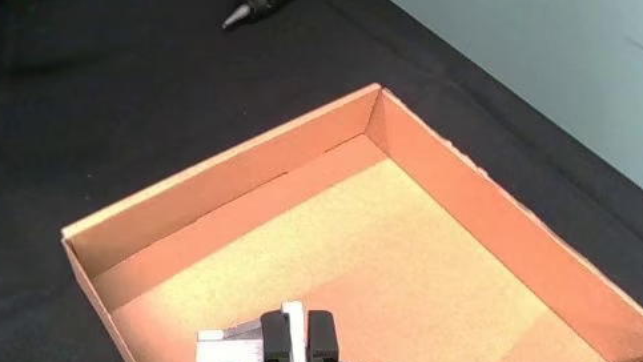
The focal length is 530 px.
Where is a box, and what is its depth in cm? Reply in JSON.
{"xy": [348, 212], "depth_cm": 30.3}
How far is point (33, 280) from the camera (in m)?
0.254
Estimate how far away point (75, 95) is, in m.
0.340
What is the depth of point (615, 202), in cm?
33.4
